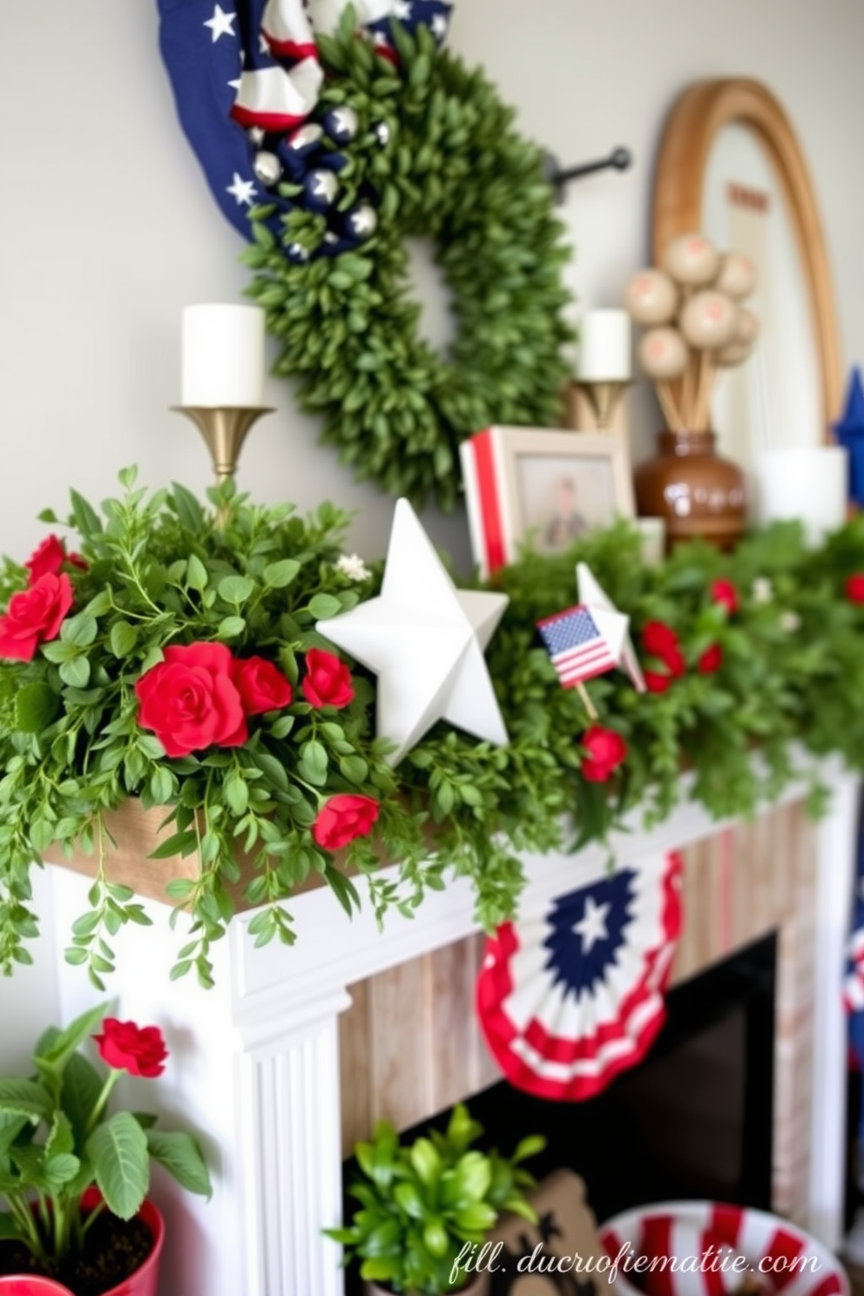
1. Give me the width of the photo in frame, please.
Around 0.5 feet
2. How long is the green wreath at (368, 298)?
Around 1.5 feet
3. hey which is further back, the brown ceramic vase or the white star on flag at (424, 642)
The brown ceramic vase
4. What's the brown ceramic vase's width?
Around 0.5 feet
